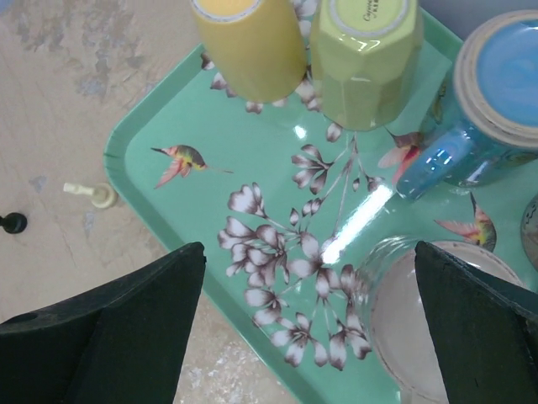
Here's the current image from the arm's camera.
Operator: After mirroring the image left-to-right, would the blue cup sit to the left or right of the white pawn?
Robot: left
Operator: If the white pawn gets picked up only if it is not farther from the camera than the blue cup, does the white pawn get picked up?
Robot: no
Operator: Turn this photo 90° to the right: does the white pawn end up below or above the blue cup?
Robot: above
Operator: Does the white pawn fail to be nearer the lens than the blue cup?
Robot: yes
